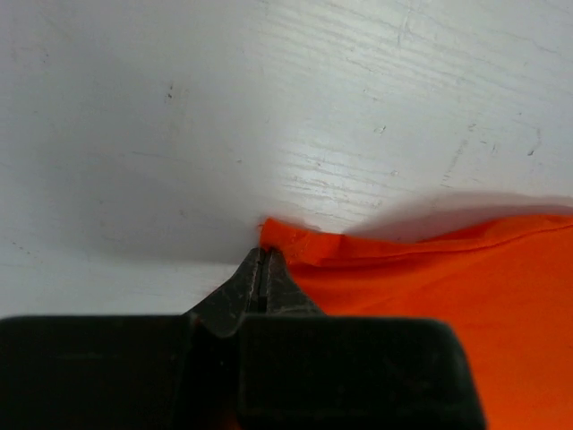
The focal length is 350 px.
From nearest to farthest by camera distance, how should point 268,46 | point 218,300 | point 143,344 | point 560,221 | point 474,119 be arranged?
point 143,344 → point 218,300 → point 268,46 → point 474,119 → point 560,221

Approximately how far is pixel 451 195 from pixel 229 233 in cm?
9.5

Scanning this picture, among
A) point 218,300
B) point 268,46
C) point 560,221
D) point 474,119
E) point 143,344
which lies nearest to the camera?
point 143,344

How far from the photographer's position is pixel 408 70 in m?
0.12

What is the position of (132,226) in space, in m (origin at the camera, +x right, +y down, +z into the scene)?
(-0.057, 0.003, 0.137)

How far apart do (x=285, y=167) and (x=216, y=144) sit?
27 mm

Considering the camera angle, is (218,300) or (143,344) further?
(218,300)

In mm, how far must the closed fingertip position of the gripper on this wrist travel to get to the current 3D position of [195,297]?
39

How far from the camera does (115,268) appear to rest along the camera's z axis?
146mm

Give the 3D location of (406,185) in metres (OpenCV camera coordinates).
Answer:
(0.052, -0.013, 0.143)

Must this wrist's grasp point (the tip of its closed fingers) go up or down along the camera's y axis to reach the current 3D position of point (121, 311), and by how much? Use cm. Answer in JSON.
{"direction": "down", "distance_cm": 2.5}

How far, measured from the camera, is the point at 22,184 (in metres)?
0.12

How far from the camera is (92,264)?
14.3 centimetres

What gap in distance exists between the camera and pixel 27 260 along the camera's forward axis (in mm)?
138

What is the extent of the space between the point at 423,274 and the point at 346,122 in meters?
0.08

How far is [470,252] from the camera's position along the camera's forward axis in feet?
0.53

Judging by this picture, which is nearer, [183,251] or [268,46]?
[268,46]

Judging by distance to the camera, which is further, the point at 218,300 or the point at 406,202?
the point at 406,202

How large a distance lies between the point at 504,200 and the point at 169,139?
0.467 feet

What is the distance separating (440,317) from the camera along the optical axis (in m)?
0.19

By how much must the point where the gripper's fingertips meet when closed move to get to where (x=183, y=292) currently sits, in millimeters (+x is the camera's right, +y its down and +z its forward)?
(-38, 16, 7)

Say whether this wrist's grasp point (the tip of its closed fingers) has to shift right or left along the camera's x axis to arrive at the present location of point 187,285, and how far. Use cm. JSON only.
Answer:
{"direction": "left", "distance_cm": 3.5}

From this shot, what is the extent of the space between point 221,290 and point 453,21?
11.3 cm

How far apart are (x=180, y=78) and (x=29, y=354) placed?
99 mm

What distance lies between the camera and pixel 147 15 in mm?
102

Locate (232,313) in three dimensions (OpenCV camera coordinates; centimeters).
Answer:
(-1.1, 2.2, 8.2)

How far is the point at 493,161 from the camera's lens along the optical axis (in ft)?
0.47
